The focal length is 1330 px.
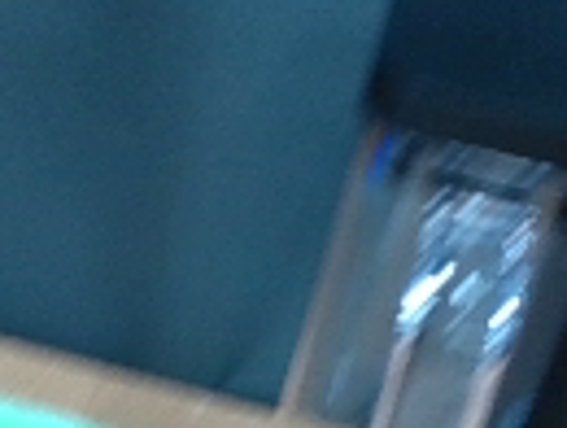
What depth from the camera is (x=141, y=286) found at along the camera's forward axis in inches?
26.63

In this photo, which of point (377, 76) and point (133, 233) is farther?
point (133, 233)

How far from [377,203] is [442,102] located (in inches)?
1.35

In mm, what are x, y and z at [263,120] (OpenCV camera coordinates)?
(-9, -44, 630)

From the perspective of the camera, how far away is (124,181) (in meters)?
0.65

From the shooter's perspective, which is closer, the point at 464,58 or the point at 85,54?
the point at 464,58

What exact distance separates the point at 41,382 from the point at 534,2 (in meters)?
0.37

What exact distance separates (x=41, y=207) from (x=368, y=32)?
0.608 ft

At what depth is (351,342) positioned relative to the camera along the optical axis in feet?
1.25

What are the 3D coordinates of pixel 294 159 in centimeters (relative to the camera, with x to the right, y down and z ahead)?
(0.5, -2.6, 63.6)

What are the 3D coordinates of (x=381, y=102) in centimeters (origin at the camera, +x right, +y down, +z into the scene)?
(2.5, -2.9, 35.2)

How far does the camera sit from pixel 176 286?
674 mm

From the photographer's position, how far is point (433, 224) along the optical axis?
0.35 m

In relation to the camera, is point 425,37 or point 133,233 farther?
point 133,233

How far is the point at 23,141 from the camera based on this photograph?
25.53 inches

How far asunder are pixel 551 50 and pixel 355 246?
75mm

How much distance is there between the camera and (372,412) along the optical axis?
14.94 inches

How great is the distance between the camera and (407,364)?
1.121ft

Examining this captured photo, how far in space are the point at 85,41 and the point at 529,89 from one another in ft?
1.04

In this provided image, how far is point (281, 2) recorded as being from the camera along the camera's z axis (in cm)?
60.6

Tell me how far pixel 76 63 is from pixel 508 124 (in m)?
0.33
